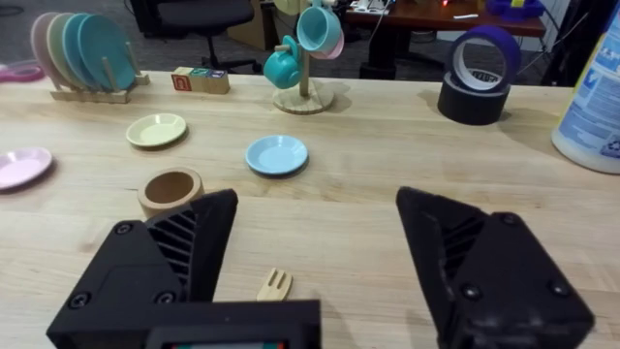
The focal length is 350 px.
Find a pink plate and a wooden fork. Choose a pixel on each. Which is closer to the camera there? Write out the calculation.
Pink plate: pixel (26, 161), depth ≈ 45.0 cm
Wooden fork: pixel (276, 286), depth ≈ 31.5 cm
Depths: 31.5 < 45.0
Closer: wooden fork
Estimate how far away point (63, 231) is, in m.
0.369
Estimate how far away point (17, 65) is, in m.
0.649
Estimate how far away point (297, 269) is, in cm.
33.1
